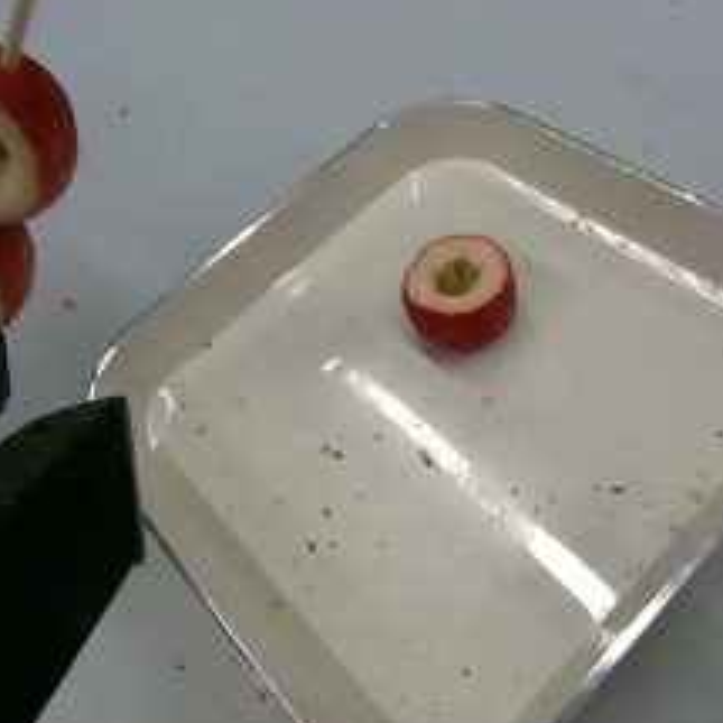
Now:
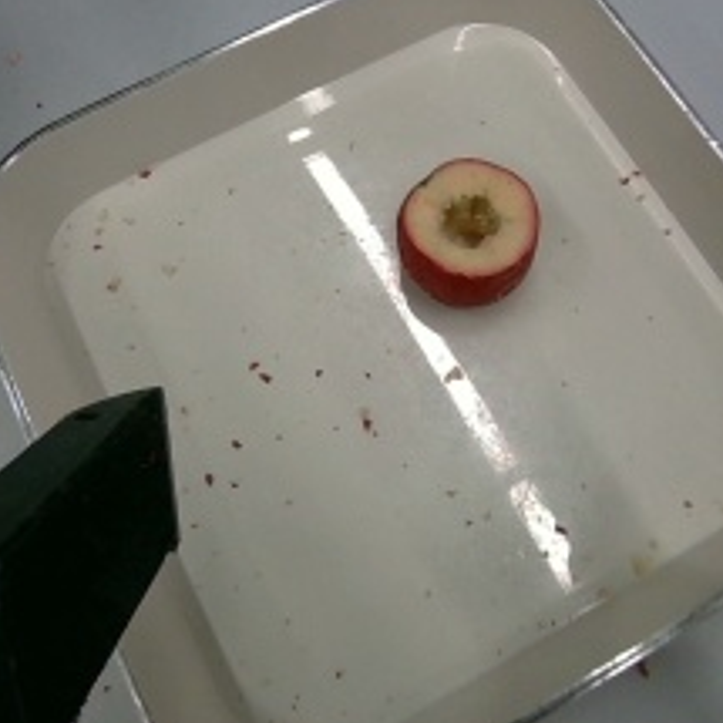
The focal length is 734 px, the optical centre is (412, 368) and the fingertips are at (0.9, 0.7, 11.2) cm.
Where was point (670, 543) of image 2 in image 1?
[717, 469]
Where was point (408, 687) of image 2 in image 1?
[531, 663]
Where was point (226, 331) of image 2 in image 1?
[297, 431]
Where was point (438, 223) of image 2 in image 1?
[433, 287]
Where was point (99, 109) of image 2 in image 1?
[157, 307]
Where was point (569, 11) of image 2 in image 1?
[487, 128]
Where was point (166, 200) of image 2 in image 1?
[227, 357]
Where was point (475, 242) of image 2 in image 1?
[464, 290]
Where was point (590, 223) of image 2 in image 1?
[556, 260]
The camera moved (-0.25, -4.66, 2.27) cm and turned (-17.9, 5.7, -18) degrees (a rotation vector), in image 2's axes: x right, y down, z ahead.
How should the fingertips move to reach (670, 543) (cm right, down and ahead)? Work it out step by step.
Match in image 1: (717, 469)
Lens distortion: small
Without the rotation = (717, 469) rotated by (17.9, -5.7, 18) degrees = (624, 317)
Parallax in y = 317 − 543 = -226 px
Pixels from centre = 317 − 368 = -51 px
Depth = (focal length × move down − pixels from centre × move ahead) / parallax = (734 × (-4.66) − (-51) × 2.27) / (-226) = (-3420.44 − (-115.77)) / (-226) = -3304.67 / (-226) = 14.6 cm
Right of the camera = (x − centre x) × depth / focal length = (670 − 412) × 14.6 / 734 = 5.1 cm
Down from the camera = (y − centre y) × depth / focal length = (543 − 368) × 14.6 / 734 = 3.5 cm
Offset = (right, down, depth) − fingertips = (5.1, 3.5, 14.6) − (0.9, 0.7, 11.2) = (4.2, 2.8, 3.4) cm
Between the fingers? no
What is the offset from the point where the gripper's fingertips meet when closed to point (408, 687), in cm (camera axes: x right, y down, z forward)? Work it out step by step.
Match in image 1: (531, 663)
Lens distortion: small
Without the rotation = (531, 663) rotated by (17.9, -5.7, 18) degrees = (397, 431)
Parallax in y = 431 − 687 = -256 px
Pixels from centre = 431 − 368 = 63 px
Depth = (focal length × move down − pixels from centre × move ahead) / parallax = (734 × (-4.66) − 63 × 2.27) / (-256) = (-3420.44 − 143.01) / (-256) = -3563.45 / (-256) = 13.9 cm
Right of the camera = (x − centre x) × depth / focal length = (408 − 412) × 13.9 / 734 = -0.1 cm
Down from the camera = (y − centre y) × depth / focal length = (687 − 368) × 13.9 / 734 = 6.0 cm
Offset = (right, down, depth) − fingertips = (-0.1, 6.0, 13.9) − (0.9, 0.7, 11.2) = (-1.0, 5.3, 2.7) cm
Between the fingers? no
